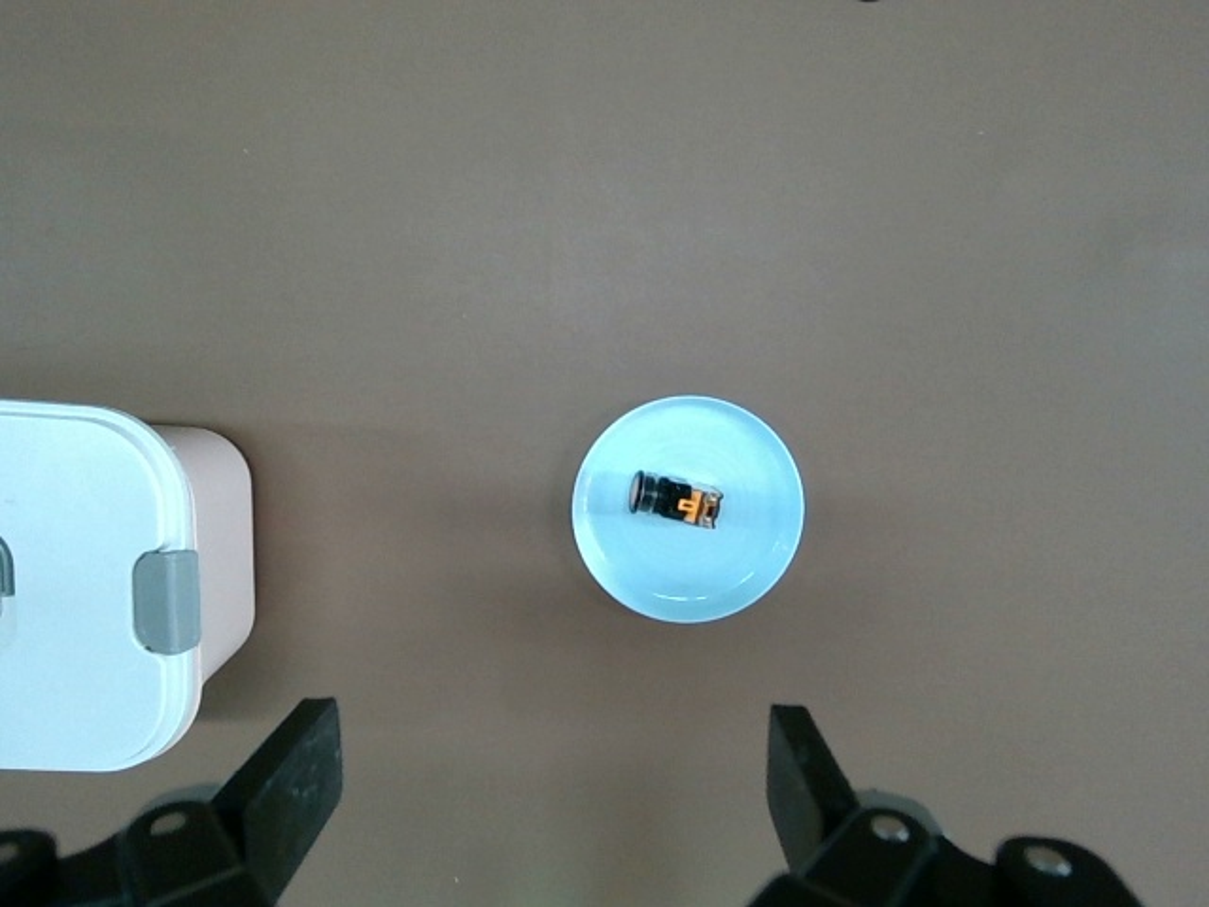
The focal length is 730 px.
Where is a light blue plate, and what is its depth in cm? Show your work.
Location: (673, 571)
Edge pixels: (585, 458), (790, 560)
Size in pixels = sqrt((790 - 585)^2 + (560 - 458)^2) = 229 px
Actual size: about 18.5 cm
Depth = focal length * actual size / size in pixels = 730 * 18.5 / 229 = 59.0 cm
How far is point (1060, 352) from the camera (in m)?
0.583
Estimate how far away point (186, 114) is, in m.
0.564
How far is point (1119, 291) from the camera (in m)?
0.576
